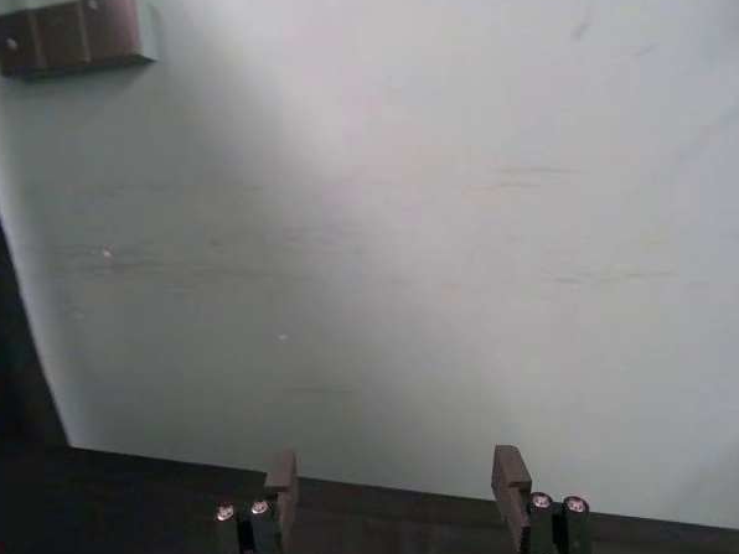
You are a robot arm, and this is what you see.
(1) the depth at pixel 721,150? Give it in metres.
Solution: 0.581 m.
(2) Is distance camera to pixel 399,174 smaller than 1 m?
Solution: Yes.
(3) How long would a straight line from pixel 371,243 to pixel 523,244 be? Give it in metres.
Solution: 0.211 m.
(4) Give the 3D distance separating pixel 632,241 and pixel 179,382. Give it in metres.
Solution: 0.745 m.
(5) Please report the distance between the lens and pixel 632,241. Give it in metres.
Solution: 0.624 m.
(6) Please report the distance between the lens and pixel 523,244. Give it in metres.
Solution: 0.659 m.
